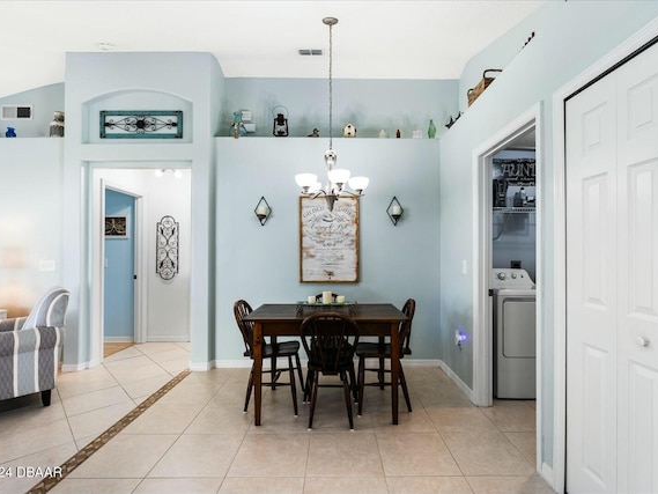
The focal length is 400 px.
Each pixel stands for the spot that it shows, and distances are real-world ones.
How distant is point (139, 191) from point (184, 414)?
362 centimetres

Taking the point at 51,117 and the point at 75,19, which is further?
the point at 51,117

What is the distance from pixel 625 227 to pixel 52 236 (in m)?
5.20

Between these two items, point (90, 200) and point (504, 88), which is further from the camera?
point (90, 200)

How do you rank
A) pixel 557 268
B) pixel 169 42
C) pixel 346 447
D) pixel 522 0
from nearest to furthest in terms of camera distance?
1. pixel 557 268
2. pixel 346 447
3. pixel 522 0
4. pixel 169 42

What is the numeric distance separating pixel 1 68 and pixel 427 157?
4.75 m

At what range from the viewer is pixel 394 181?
4.53 m

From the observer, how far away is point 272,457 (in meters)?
2.52

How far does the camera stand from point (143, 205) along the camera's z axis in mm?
5868

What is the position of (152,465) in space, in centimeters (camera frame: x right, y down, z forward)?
(-107, 133, 245)

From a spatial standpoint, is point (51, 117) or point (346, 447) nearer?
point (346, 447)

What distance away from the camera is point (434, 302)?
451 cm

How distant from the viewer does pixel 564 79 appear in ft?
6.77

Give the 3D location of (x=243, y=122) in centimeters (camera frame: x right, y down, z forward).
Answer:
(-103, -150, 482)

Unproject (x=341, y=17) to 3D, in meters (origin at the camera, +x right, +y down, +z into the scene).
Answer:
(0.12, -2.11, 3.67)

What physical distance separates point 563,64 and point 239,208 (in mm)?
3380

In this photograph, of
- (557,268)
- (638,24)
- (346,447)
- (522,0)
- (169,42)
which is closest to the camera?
(638,24)

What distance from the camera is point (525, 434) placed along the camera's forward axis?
2.81 metres

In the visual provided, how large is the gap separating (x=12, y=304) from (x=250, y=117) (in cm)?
340

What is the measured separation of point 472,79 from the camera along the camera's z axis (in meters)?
4.42

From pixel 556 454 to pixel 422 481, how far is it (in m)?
0.74

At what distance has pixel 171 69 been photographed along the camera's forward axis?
14.5 feet

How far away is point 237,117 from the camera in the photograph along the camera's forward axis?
186 inches
